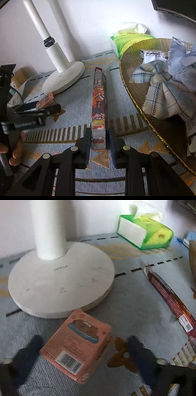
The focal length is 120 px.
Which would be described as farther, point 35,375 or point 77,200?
point 77,200

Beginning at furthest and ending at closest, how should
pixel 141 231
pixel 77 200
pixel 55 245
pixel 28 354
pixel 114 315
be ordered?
1. pixel 141 231
2. pixel 77 200
3. pixel 55 245
4. pixel 114 315
5. pixel 28 354

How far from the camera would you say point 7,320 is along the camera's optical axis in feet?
0.37

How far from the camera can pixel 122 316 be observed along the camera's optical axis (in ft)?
0.45

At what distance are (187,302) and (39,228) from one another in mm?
249

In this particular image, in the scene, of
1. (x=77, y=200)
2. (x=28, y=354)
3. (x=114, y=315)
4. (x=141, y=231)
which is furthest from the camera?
(x=141, y=231)

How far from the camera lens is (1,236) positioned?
15.0 centimetres

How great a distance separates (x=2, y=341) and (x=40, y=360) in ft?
0.17

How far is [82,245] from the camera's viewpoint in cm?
19.8

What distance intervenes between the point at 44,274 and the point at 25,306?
0.172ft

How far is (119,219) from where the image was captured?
0.844 feet

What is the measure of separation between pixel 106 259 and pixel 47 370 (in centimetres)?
16.4

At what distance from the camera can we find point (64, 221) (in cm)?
14.2

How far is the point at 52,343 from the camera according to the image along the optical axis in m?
0.09

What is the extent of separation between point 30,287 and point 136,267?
168mm

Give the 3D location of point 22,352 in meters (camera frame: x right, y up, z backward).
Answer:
(-0.057, -0.041, -0.072)

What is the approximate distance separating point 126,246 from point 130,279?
0.11 meters

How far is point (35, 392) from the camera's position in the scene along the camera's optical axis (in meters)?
0.07

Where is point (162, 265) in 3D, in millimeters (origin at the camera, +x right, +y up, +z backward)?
(137, 68, -221)

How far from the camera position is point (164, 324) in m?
0.13

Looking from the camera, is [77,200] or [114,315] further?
[77,200]

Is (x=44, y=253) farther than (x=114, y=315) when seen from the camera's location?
Yes

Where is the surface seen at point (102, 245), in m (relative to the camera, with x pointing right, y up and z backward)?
(0.011, 0.108, -0.236)
